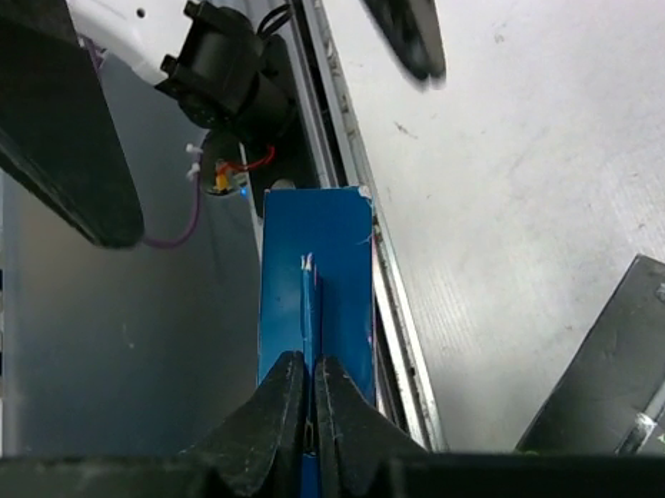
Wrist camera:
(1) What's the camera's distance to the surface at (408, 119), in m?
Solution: 0.502
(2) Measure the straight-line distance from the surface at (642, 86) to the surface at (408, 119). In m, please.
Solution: 0.179
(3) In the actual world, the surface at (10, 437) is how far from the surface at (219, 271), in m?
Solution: 0.367
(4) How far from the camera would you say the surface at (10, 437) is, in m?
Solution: 0.663
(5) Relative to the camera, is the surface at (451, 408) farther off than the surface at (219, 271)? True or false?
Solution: false
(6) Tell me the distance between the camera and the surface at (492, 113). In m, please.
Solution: 0.464
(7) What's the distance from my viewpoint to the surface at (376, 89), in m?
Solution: 0.528
